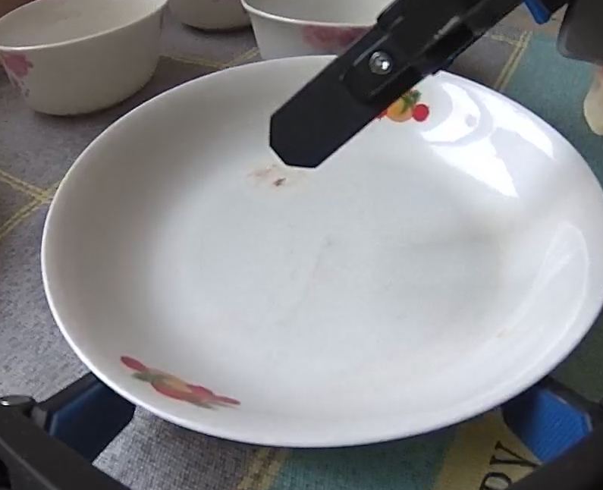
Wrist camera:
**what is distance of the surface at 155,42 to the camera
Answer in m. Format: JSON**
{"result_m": 0.293}

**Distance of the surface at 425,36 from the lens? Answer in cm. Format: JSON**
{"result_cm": 11.6}

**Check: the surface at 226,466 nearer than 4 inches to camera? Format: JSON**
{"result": false}

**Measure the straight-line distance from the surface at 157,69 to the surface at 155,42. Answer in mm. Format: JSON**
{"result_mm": 48}

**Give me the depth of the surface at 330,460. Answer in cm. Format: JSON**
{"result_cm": 14.8}

